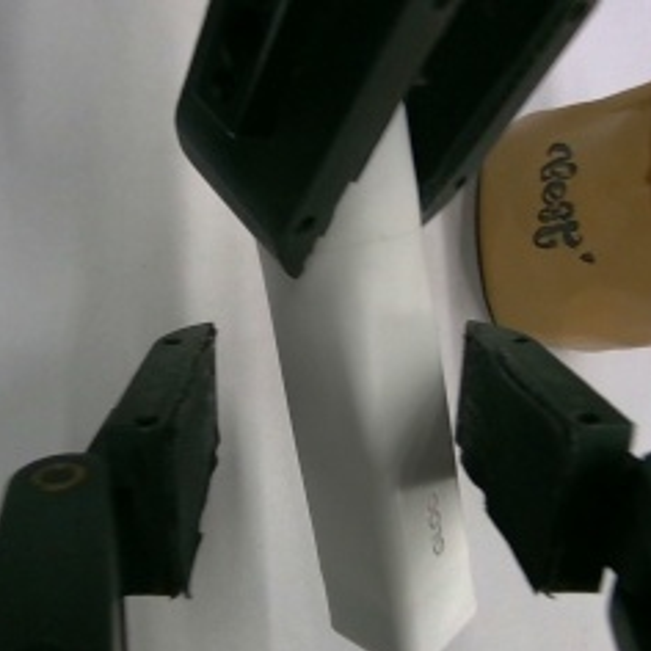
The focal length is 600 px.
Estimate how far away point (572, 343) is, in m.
0.187
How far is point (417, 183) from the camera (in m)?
0.090
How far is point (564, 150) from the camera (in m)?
0.175
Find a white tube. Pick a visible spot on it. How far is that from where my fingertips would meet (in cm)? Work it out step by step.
Where the fingertips would meet: at (336, 365), depth ≈ 11.2 cm
White tube: at (351, 310), depth ≈ 7.9 cm
Forward = object depth − fingertip depth = 7.9 − 11.2 = -3.3 cm
Right of the fingertips ≈ -0.1 cm
Down from the fingertips ≈ -0.9 cm
Distance = √(forward² + right² + down²) = √((-3.3)² + (-0.1)² + (-0.9)²) = 3.4 cm
